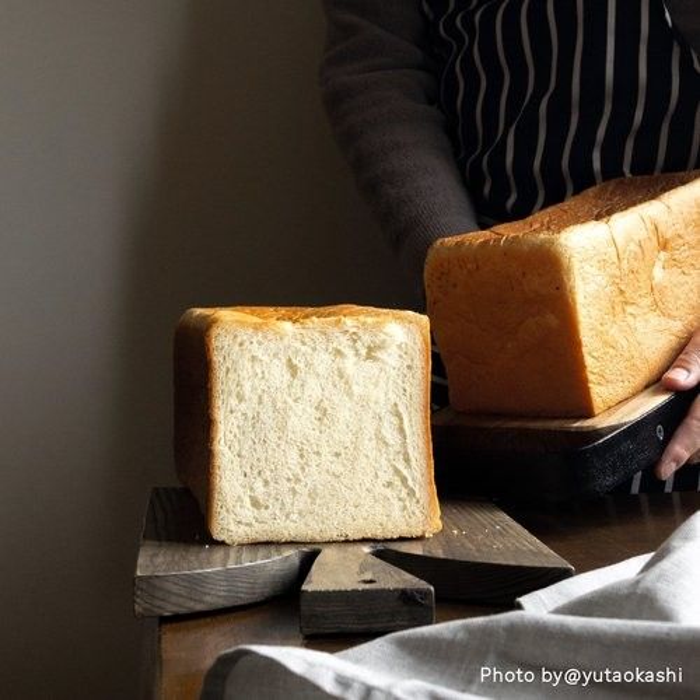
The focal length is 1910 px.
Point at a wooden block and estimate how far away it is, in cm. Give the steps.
Pixel: (340, 569)
Edges: (139, 569), (571, 569)
Apparent size = 571 − 139 = 432 px
Real size ≈ 21.1 cm
Distance = focal length × real size ÷ apparent size = 1910 × 21.1 ÷ 432 = 93.3 cm
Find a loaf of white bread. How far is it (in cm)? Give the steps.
Pixel: (304, 423)
Edges: (175, 375), (430, 468)
Apparent size = √((430 − 175)² + (468 − 375)²) = 271 px
Real size ≈ 14.1 cm
Distance = focal length × real size ÷ apparent size = 1910 × 14.1 ÷ 271 = 99.4 cm
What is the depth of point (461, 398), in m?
1.144
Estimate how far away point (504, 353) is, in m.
1.109
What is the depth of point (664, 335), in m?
1.192
